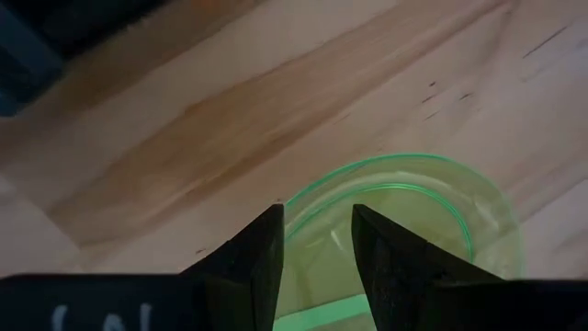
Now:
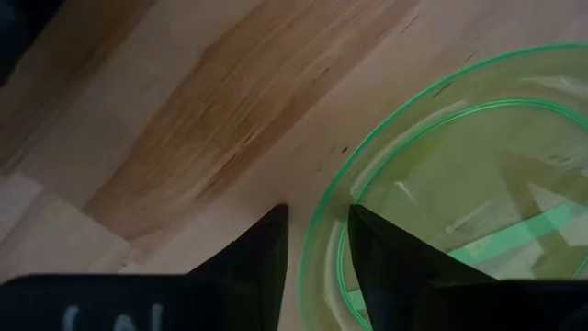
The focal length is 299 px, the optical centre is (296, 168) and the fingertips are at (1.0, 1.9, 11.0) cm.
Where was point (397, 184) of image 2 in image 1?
[330, 234]
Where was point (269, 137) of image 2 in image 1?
[225, 179]
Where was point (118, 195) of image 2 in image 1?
[84, 206]
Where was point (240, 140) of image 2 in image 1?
[201, 177]
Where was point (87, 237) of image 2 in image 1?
[43, 239]
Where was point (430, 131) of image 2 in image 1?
[348, 198]
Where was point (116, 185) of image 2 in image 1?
[85, 197]
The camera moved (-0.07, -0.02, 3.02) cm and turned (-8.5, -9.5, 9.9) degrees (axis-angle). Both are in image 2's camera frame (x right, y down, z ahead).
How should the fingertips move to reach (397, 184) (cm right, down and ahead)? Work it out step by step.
Same point in image 1: (330, 234)
Lens distortion: small
Corrected for the turn = (330, 234) rotated by (8.5, 9.5, -9.9) degrees = (388, 179)
Parallax in x = 388 − 397 = -9 px, too small to triangulate
Depth by eye ≈ 11.2 cm
Right of the camera = (x − centre x) × depth ÷ focal length = (397 − 296) × 11.2 ÷ 299 = 3.8 cm
Down from the camera = (y − centre y) × depth ÷ focal length = (184 − 168) × 11.2 ÷ 299 = 0.6 cm
Offset = (right, down, depth) − fingertips = (3.8, 0.6, 11.2) − (1.0, 1.9, 11.0) = (2.8, -1.3, 0.2) cm
Would the fingertips close on that exact spot? maybe
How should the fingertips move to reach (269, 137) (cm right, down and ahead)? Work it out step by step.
Same point in image 1: (225, 179)
Lens distortion: small
Corrected for the turn = (225, 179) rotated by (8.5, 9.5, -9.9) degrees = (275, 142)
Parallax in x = 275 − 269 = 6 px, too small to triangulate
Depth by eye ≈ 10.0 cm
Right of the camera = (x − centre x) × depth ÷ focal length = (269 − 296) × 10.0 ÷ 299 = -0.9 cm
Down from the camera = (y − centre y) × depth ÷ focal length = (137 − 168) × 10.0 ÷ 299 = -1.0 cm
Offset = (right, down, depth) − fingertips = (-0.9, -1.0, 10.0) − (1.0, 1.9, 11.0) = (-1.9, -2.9, -1.0) cm
Would the fingertips close on that exact spot? no
